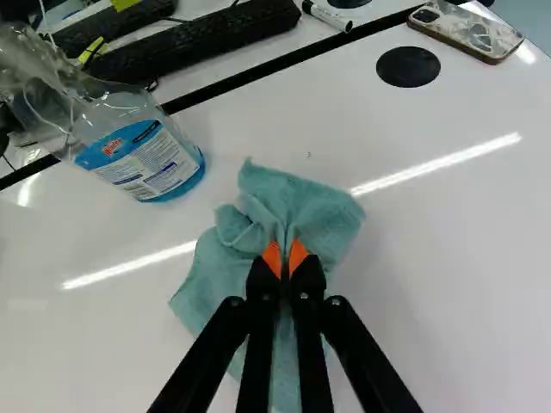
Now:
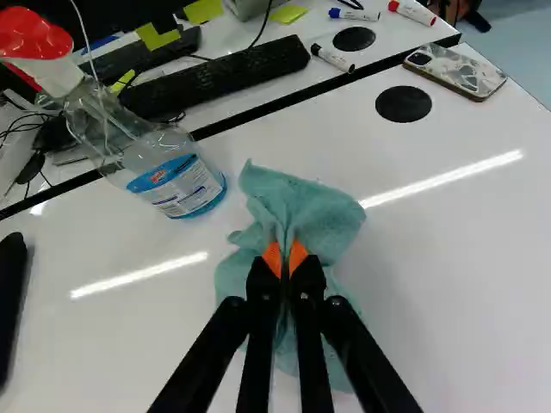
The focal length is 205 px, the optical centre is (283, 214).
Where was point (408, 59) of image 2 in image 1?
[413, 16]
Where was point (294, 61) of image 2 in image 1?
[283, 19]
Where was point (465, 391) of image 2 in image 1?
[478, 393]
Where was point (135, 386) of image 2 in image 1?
[104, 391]
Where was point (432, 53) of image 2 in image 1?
[440, 10]
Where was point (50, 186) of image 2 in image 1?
[13, 170]
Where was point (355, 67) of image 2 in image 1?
[353, 26]
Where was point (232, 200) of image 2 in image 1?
[212, 179]
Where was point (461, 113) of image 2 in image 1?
[474, 76]
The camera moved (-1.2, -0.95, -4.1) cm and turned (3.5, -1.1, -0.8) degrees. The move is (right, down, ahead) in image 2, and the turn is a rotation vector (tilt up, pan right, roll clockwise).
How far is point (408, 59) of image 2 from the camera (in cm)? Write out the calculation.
Same point in image 1: (413, 16)
Lens distortion: too large to triangulate
Estimated depth ≈ 38.6 cm
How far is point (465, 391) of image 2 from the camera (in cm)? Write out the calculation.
Same point in image 1: (478, 393)
Lens distortion: too large to triangulate
Estimated depth ≈ 19.9 cm
